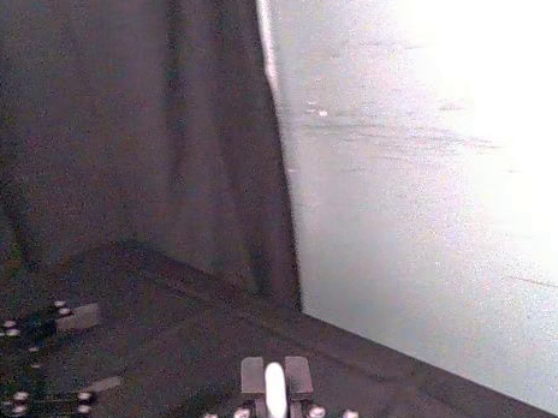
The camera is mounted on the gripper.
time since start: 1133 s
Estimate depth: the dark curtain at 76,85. About 72.7 centimetres
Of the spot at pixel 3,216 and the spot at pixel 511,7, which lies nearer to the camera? The spot at pixel 511,7
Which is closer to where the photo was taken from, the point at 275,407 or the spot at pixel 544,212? The point at 275,407
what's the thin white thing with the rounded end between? it's between the two gripper fingers at the bottom of the photo.
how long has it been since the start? it's been 1133 seconds since the start.
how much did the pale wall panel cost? i can't tell what it cost from a photo.
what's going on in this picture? a gripper with a thin white rounded-end object between its fingers is over a dark cloth-like surface, with dark hanging fabric on the left, a pale scuffed panel on the right, and some more dark metal parts at the lower left.
